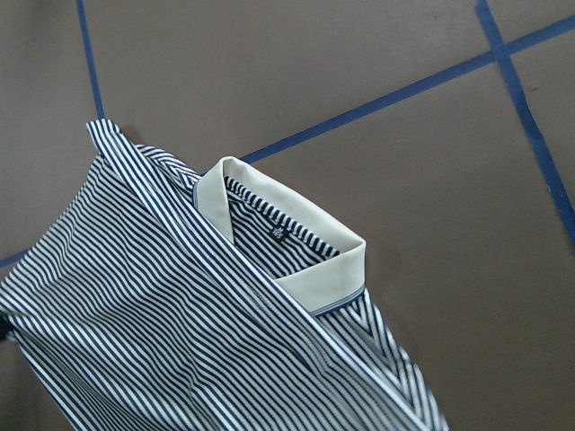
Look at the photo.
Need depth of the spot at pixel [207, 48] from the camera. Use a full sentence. Judging by eye, the spot at pixel [207, 48] is 43.2 centimetres from the camera.
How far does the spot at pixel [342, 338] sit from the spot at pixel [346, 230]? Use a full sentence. The Euclidean distance from the spot at pixel [346, 230] to the spot at pixel [342, 338] measures 8.8 centimetres.
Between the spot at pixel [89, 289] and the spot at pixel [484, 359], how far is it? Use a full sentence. In the real scene, the spot at pixel [484, 359] and the spot at pixel [89, 289] are separated by 36.5 centimetres, point to point.
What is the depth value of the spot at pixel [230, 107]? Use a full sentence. Judging by eye, the spot at pixel [230, 107] is 41.3 centimetres from the camera.
